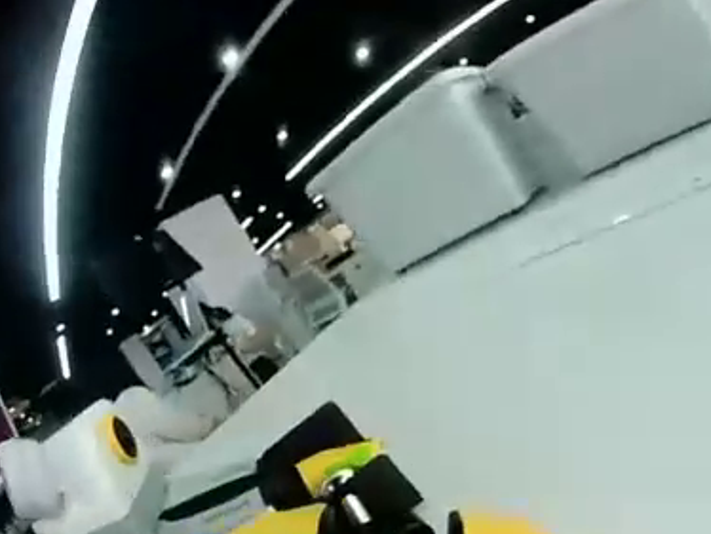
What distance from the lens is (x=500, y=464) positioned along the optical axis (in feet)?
0.483

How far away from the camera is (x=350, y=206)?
839 mm

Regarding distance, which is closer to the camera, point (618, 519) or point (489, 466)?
point (618, 519)

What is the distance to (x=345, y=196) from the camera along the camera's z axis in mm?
834

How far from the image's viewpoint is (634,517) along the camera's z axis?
0.080m

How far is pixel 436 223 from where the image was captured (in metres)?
0.768

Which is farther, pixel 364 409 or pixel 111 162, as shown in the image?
pixel 111 162

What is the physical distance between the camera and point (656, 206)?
0.941 feet

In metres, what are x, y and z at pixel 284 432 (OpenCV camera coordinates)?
(-0.075, 0.165, 0.376)

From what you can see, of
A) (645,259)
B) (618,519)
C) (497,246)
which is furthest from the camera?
(497,246)

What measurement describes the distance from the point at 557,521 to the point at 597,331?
0.123 metres

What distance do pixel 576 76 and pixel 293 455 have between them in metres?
0.627

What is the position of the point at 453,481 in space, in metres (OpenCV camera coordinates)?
(0.043, 0.096, 0.157)

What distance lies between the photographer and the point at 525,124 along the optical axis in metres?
0.664

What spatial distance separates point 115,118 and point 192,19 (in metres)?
1.023

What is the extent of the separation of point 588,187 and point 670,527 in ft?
1.853

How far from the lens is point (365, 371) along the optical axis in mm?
394

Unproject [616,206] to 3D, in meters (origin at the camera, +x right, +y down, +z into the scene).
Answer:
(0.278, -0.075, 0.363)

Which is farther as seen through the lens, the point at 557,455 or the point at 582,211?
the point at 582,211

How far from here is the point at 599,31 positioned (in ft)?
1.441

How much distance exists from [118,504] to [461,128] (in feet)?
2.213

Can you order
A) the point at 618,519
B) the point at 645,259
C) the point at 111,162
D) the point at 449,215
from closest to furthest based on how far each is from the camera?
the point at 618,519 → the point at 645,259 → the point at 449,215 → the point at 111,162

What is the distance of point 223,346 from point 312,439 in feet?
5.601
